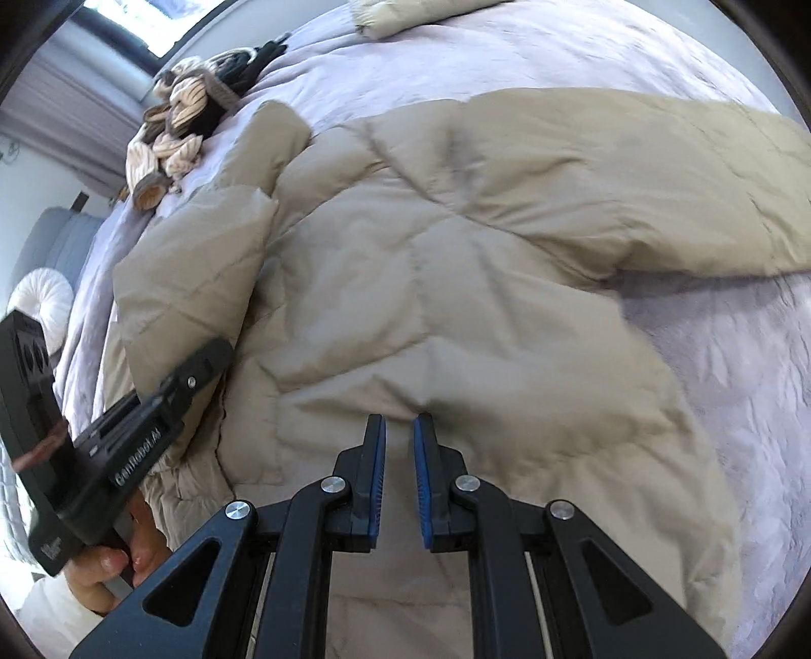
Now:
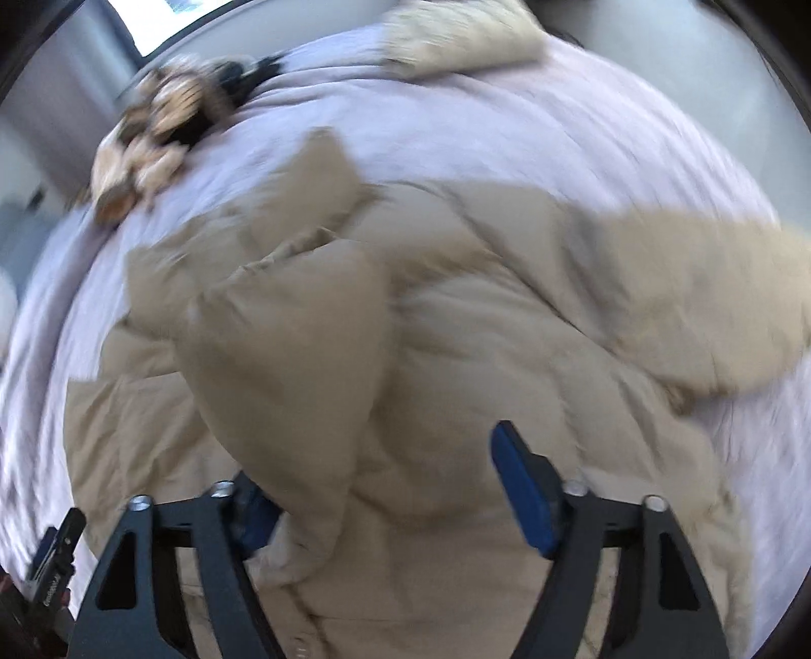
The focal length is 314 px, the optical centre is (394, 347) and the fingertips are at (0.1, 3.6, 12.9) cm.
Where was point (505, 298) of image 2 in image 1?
[381, 193]
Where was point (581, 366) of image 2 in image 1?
[435, 236]
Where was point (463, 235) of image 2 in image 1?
[359, 153]
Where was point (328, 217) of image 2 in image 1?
[272, 167]
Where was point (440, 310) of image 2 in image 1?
[327, 213]
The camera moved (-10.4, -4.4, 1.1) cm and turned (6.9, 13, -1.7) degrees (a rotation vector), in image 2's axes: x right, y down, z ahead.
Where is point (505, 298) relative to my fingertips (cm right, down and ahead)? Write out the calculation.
Match in image 1: (381, 193)
Lens distortion: small
Corrected for the turn = (381, 193) rotated by (-6.9, -13, 1.7) degrees = (314, 232)
Shift in x = 314 − 505 = -191 px
Pixels from centre = 314 − 394 = -80 px
Depth = (focal length × move right − pixels from centre × move ahead) ÷ shift = (314 × (-10.4) − (-80) × 1.1) ÷ (-191) = (-3265.6 − (-88)) ÷ (-191) = -3177.6 ÷ (-191) = 16.6 cm
Right of the camera ≈ 6.2 cm
Down from the camera ≈ -2.7 cm
Offset = (right, down, depth) − fingertips = (6.2, -2.7, 16.6) − (0.1, 3.6, 12.9) = (6.1, -6.3, 3.7) cm
If I closed now, would that point be between the fingertips? no
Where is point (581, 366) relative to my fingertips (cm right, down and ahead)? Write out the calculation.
Match in image 1: (435, 236)
Lens distortion: too large to triangulate
Estimated depth ≈ 13.4 cm
Right of the camera ≈ 9.1 cm
Down from the camera ≈ 1.0 cm
Offset = (right, down, depth) − fingertips = (9.1, 1.0, 13.4) − (0.1, 3.6, 12.9) = (9.0, -2.6, 0.5) cm
If I closed now, would that point be between the fingertips? no
